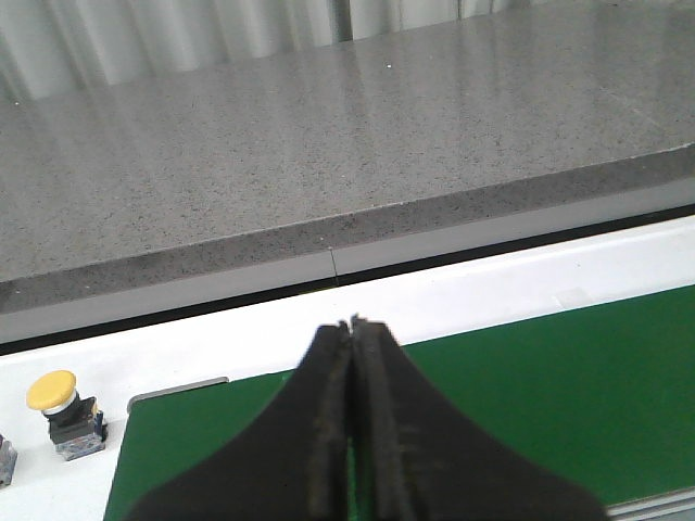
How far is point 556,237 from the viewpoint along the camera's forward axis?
60.8 centimetres

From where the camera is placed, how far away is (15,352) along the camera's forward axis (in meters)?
0.597

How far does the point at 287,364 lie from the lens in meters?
0.519

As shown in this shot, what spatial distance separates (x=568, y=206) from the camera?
58.4 centimetres

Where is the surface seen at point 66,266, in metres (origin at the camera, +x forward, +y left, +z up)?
(0.542, 0.284, -0.030)

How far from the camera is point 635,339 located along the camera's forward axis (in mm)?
392

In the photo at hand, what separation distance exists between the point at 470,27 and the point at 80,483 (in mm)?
950

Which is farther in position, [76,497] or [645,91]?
[645,91]

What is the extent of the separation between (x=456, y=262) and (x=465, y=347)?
0.691 ft

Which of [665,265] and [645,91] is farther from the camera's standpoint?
[645,91]

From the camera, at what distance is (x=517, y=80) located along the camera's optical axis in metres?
0.762

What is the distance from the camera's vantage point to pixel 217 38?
1039mm

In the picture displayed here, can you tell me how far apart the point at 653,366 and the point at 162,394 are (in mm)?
361

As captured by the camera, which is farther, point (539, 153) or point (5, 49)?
point (5, 49)

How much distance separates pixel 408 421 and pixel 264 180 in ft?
1.883

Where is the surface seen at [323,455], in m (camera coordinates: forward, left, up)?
(0.069, 0.003, -0.028)

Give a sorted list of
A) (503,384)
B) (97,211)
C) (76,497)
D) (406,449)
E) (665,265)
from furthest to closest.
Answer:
(97,211), (665,265), (76,497), (503,384), (406,449)

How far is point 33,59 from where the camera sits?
1.016 m

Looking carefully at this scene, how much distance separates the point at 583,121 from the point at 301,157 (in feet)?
1.114

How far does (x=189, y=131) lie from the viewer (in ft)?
2.598

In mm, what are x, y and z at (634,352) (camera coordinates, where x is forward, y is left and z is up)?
(382, -204, -82)

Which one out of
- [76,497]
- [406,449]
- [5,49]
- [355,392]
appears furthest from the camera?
[5,49]

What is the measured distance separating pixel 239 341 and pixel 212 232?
0.381 ft
